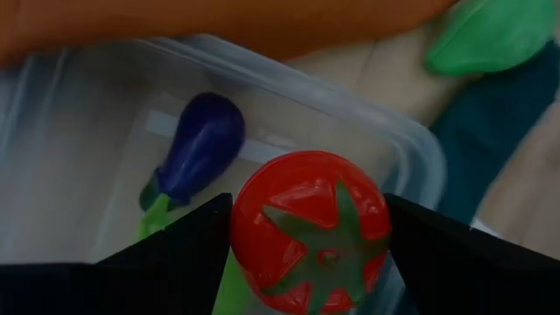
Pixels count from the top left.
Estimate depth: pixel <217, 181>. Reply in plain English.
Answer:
From where the picture was taken, pixel <217, 181> is about 17.1 centimeters away.
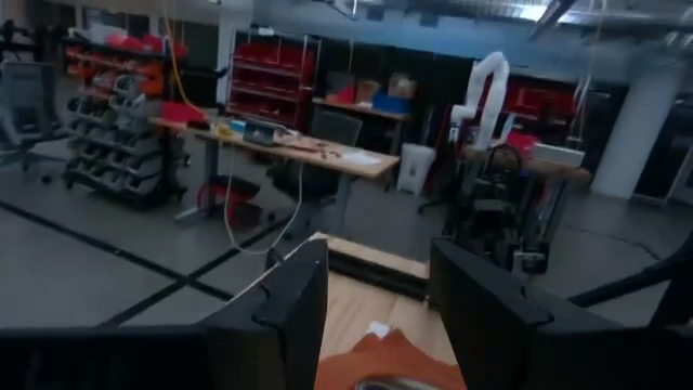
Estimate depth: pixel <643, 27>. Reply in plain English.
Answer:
From where the picture was taken, pixel <643, 27> is about 427.7 centimeters away.
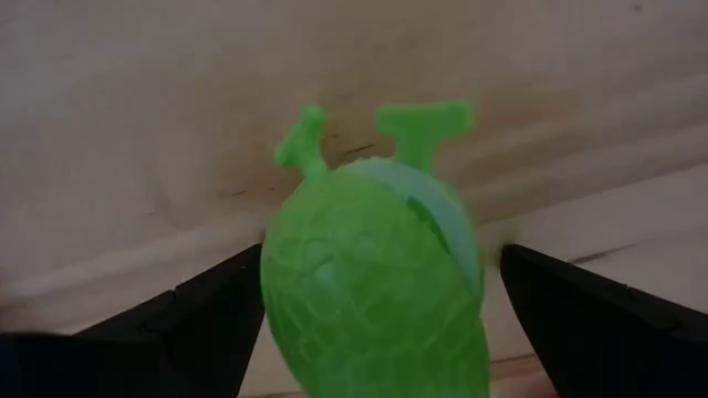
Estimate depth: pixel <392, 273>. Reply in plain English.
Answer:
From where the picture was taken, pixel <392, 273> is about 6.9 centimeters away.
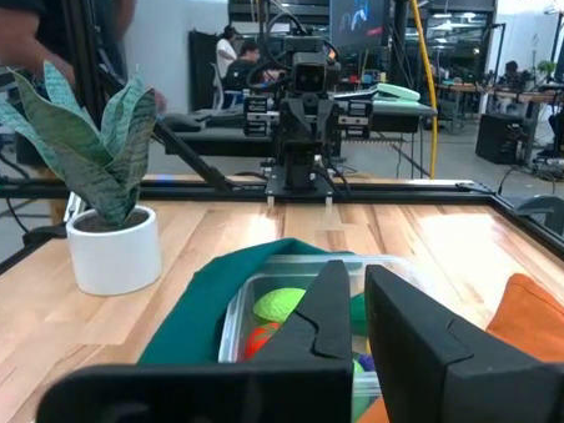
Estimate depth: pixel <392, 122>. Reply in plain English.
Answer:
From where the picture was taken, pixel <392, 122> is about 103.9 centimeters away.
